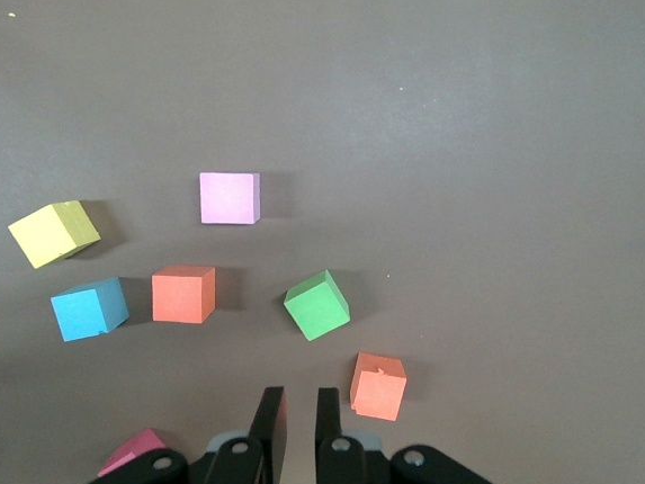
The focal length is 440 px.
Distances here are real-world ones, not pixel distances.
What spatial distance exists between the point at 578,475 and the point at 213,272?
61.5 centimetres

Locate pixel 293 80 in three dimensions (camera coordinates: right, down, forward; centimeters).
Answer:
(-3.6, -20.1, 54.7)

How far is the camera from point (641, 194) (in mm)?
560

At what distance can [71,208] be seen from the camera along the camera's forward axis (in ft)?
1.818

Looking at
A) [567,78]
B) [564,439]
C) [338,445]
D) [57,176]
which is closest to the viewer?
[338,445]

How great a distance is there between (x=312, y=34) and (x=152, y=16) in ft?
0.646

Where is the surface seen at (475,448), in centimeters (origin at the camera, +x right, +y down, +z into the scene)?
(22.6, 30.5, 63.0)

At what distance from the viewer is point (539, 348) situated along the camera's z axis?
1.970 feet

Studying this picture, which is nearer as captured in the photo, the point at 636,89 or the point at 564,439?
the point at 636,89

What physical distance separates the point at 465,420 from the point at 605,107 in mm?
462

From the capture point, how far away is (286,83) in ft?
1.797

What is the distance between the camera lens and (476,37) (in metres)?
0.533

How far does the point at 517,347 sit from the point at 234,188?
43.9 centimetres

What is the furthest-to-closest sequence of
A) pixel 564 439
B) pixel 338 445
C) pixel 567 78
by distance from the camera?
pixel 564 439
pixel 567 78
pixel 338 445

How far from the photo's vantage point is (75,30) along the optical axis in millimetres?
543

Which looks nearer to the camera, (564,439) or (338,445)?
(338,445)

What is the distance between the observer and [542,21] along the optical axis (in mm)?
528

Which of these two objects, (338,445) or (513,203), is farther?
(513,203)

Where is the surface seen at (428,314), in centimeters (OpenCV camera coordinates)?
(14.6, 10.0, 59.5)

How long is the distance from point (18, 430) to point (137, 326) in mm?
248

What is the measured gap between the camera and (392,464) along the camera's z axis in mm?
114

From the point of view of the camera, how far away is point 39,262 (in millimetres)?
533

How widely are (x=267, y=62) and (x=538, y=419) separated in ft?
2.034
